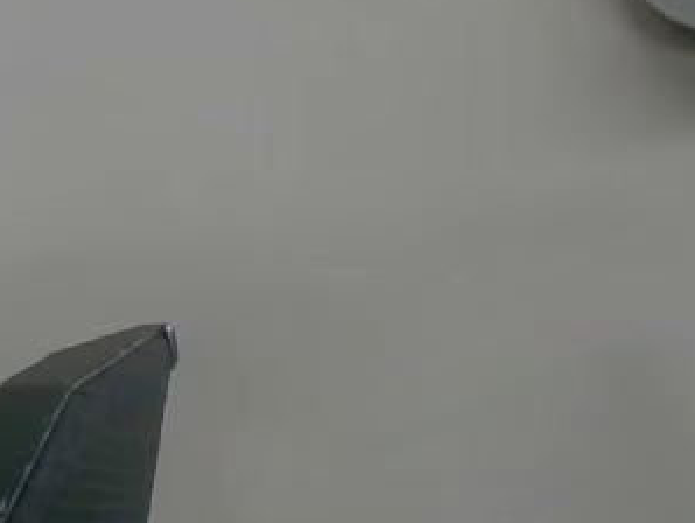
What's the 3D distance the spot at pixel column 619, row 103 to the spot at pixel column 593, row 66? A rough figure will do. Say it as you would aloud.
Nine millimetres
Between the spot at pixel column 122, row 461 and the spot at pixel column 593, row 66, what's closest to the camera?
The spot at pixel column 122, row 461
how far away is the spot at pixel column 619, row 103 from the camera in this shot
A rough figure will do. Say it as you would aloud.
One hundred fifty-one millimetres
What's the camera depth reading for the spot at pixel column 75, row 358? A rough figure will do. Say it as you would aloud.
Eighty-seven millimetres
